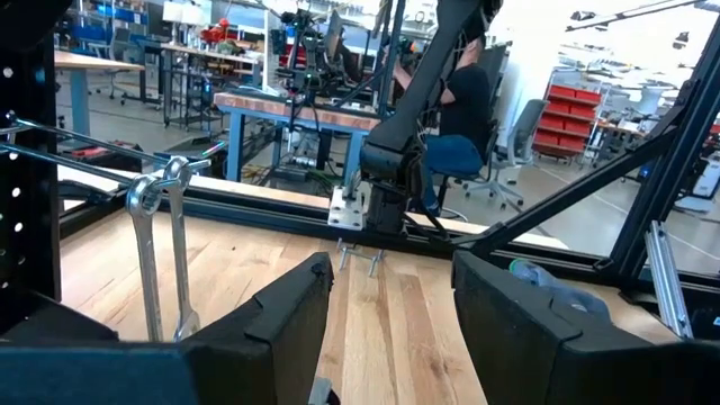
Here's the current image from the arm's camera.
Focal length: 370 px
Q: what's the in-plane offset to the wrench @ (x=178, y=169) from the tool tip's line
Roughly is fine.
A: Go 5 inches to the left and 0 inches up.
